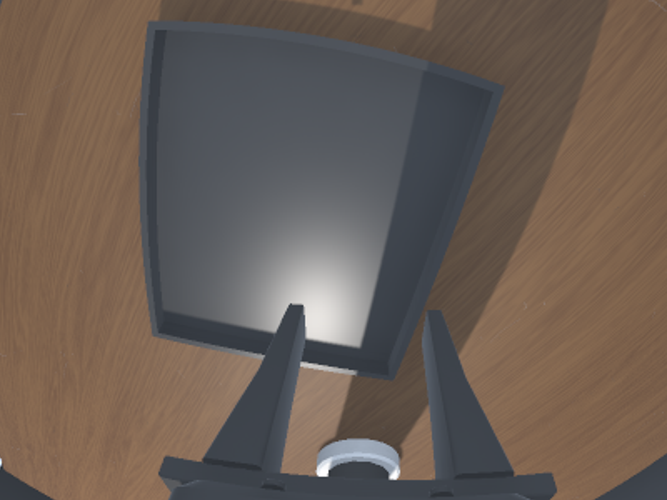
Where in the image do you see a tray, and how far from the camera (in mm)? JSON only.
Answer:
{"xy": [299, 189], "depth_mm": 237}

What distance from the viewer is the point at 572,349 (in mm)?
294

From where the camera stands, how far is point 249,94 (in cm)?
21.0

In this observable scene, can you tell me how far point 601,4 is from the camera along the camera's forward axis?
0.541ft

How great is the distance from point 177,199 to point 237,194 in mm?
42

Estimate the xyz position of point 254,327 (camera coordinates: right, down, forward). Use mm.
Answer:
(-61, 58, 293)

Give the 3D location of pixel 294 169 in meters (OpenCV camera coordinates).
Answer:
(-0.023, -0.048, 0.231)

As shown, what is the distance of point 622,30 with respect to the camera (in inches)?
6.70

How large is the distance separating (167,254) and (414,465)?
13.41 inches

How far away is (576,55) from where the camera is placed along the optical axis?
0.604 ft

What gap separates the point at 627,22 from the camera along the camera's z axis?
16.7 cm

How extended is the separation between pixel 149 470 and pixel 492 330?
1.554 ft

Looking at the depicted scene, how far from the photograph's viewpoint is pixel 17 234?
0.27 metres

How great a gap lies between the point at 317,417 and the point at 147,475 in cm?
31.2

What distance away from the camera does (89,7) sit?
0.602 feet
